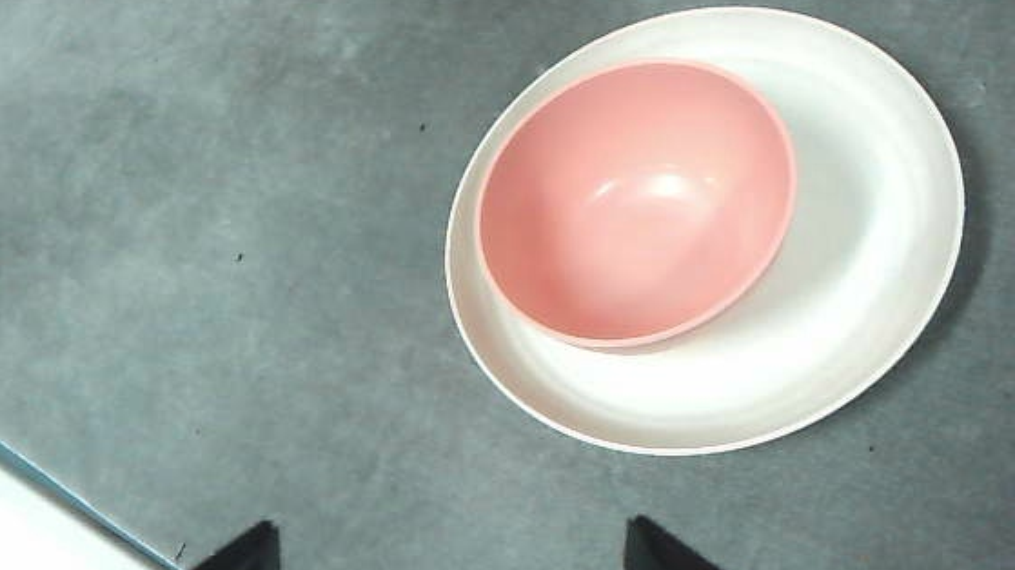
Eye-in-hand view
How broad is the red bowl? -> Probably around 0.118m.
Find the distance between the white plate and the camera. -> Roughly 0.322m.
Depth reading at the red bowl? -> Approximately 0.374m.
